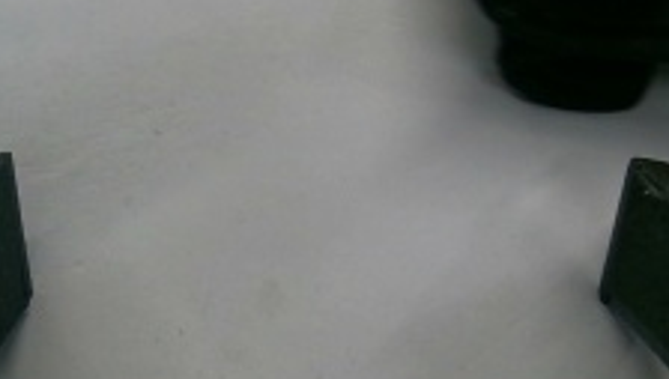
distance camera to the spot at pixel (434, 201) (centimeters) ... 11.1
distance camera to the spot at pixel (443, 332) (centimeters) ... 10.1
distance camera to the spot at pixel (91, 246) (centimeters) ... 10.2
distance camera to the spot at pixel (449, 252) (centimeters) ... 10.7
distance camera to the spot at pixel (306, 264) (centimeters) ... 10.4
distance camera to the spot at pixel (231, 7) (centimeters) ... 12.7
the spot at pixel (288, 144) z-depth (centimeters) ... 11.4
